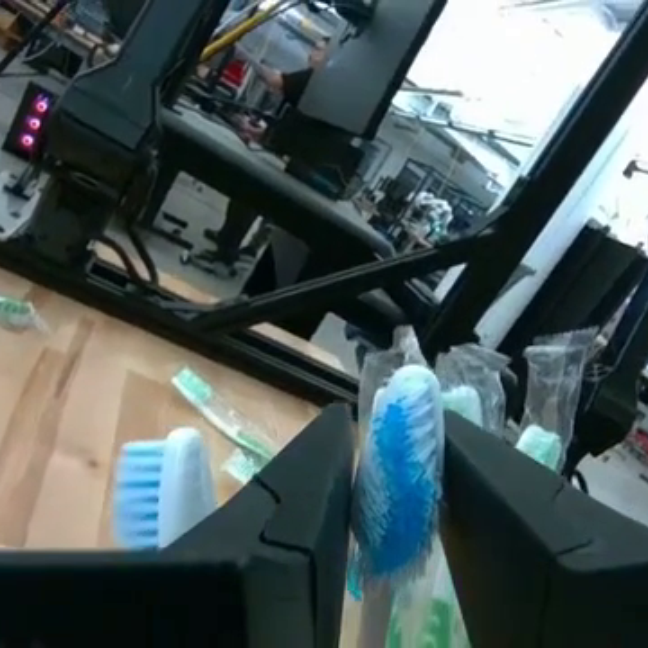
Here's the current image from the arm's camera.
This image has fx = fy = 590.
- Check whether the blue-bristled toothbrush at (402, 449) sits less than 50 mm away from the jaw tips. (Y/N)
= Y
